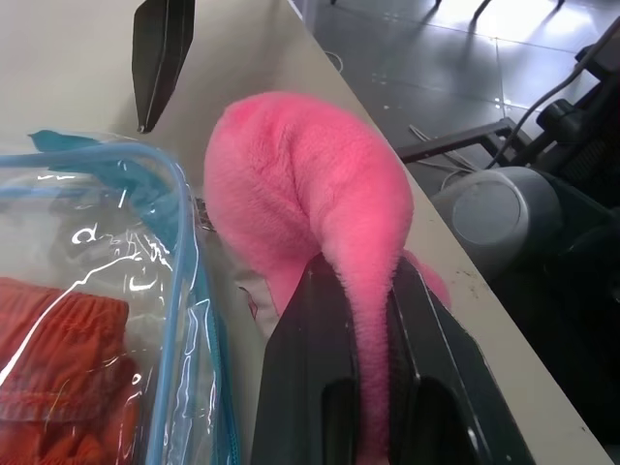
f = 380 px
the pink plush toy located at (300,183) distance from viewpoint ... 82 mm.
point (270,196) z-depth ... 83 mm.
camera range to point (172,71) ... 138 mm.
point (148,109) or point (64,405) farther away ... Point (148,109).
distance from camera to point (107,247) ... 147 mm.
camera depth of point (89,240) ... 148 mm.
